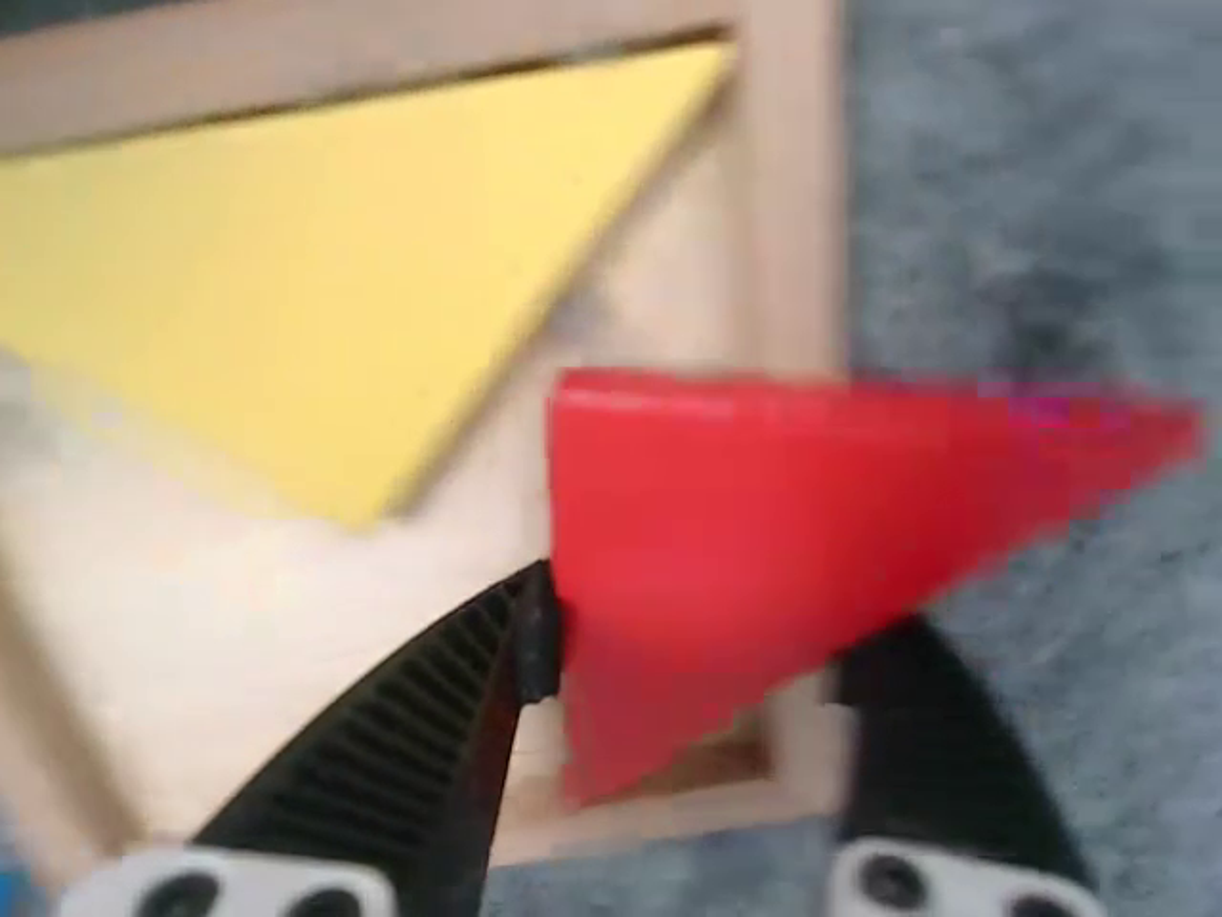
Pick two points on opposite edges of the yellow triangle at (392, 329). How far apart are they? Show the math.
Actual size ≈ 4.7 cm
Opposite edges: (350, 98), (422, 491)
Size in pixels = √((422 − 350)² + (491 − 98)²) = 400 px
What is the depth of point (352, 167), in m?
0.09
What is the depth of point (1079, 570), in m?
0.12
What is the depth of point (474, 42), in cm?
8.3
